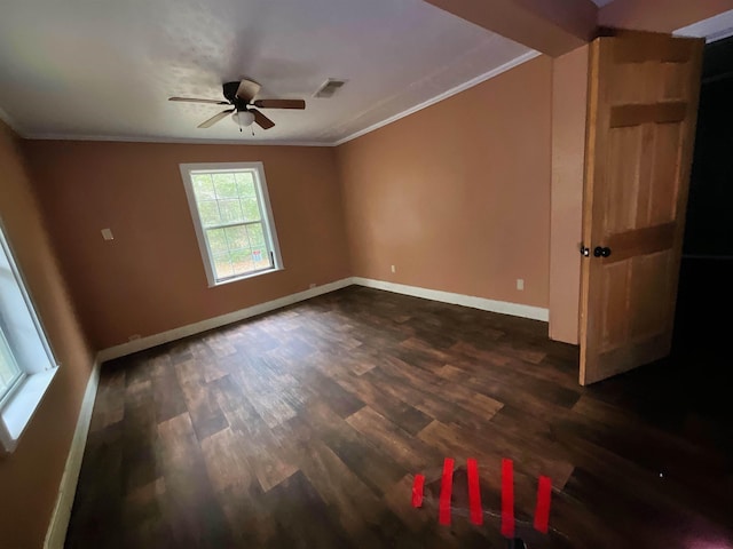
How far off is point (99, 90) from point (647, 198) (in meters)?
3.96

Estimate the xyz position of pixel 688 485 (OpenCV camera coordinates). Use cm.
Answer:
(143, 94, 135)

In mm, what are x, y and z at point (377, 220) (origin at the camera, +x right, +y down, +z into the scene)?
(170, -851, 4762)

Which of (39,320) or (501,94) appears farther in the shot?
(501,94)

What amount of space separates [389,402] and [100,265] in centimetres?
357

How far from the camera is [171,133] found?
354cm

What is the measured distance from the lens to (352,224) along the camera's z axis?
209 inches

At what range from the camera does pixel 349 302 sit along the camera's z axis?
15.2 ft

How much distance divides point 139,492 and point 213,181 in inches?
143

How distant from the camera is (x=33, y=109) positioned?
250cm

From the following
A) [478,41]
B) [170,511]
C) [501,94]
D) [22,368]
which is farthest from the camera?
[501,94]

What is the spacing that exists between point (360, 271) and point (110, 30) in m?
4.23

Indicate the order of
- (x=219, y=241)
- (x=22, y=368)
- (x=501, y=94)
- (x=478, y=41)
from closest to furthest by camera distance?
(x=22, y=368), (x=478, y=41), (x=501, y=94), (x=219, y=241)

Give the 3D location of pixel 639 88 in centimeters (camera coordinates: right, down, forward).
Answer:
(159, -108, 177)

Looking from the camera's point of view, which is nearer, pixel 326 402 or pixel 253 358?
pixel 326 402

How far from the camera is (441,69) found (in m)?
2.68

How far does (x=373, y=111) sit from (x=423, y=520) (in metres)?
3.86

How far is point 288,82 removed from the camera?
8.56 ft

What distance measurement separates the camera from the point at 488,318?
333 centimetres

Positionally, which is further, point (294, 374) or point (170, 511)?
point (294, 374)

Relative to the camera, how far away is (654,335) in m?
2.18

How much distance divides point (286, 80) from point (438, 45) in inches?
48.9

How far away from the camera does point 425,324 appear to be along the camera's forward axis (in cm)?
344
